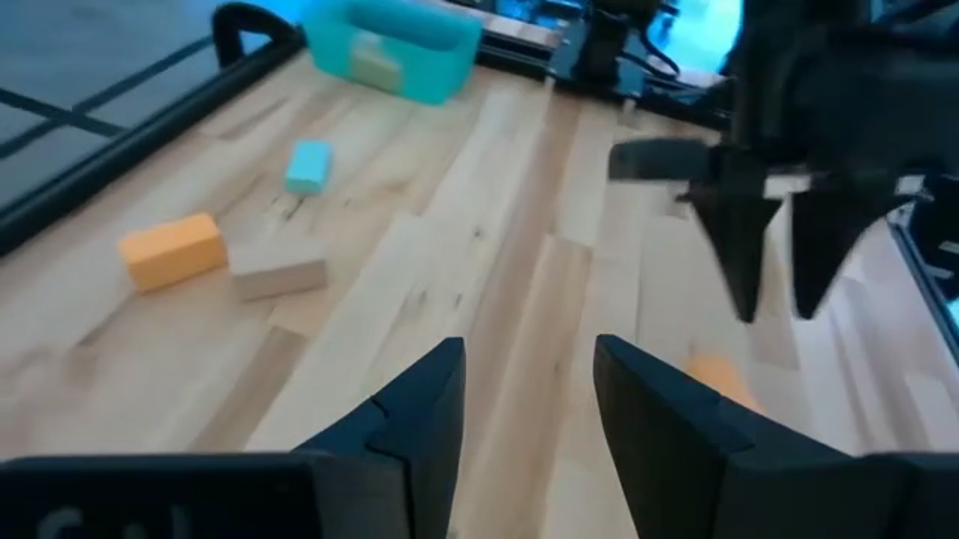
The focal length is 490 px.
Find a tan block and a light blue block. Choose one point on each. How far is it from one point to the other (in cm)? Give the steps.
Tan block: pixel (277, 267), depth ≈ 33.6 cm
Light blue block: pixel (307, 166), depth ≈ 43.4 cm
Offset in the image plane ≈ 9.3 cm
Depth offset = 43.4 - 33.6 = 9.8 cm
Straight-line distance = √(offset in the image plane² + depth offset²) = √(9.3² + 9.8²) = 13.5 cm
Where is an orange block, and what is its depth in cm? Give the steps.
Location: (177, 249)
Opposite edges: (164, 223), (182, 279)
Apparent span = √((182 - 164)² + (279 - 223)²) = 59 px
Actual span ≈ 4.1 cm
Depth = focal length · actual span / apparent span = 490 · 4.1 / 59 = 34.1 cm
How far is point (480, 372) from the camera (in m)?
0.34
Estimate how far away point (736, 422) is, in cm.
6.6
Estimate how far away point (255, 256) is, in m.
0.34
